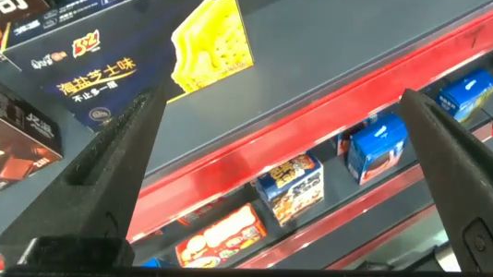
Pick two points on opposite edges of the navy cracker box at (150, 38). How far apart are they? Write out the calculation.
True span: about 15.9 cm
Edge pixels: (38, 83), (236, 4)
Span in pixels = sqrt((236 - 38)^2 + (83 - 4)^2) = 213 px
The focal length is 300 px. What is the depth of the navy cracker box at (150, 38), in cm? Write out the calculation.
Depth = focal length * true span / span in pixels = 300 * 15.9 / 213 = 22.4 cm
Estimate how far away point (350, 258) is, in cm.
89.4
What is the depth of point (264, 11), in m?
0.339
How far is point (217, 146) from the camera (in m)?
0.252
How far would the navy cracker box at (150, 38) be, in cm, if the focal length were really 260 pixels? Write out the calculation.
Depth = focal length * true span / span in pixels = 260 * 15.9 / 213 = 19.4 cm
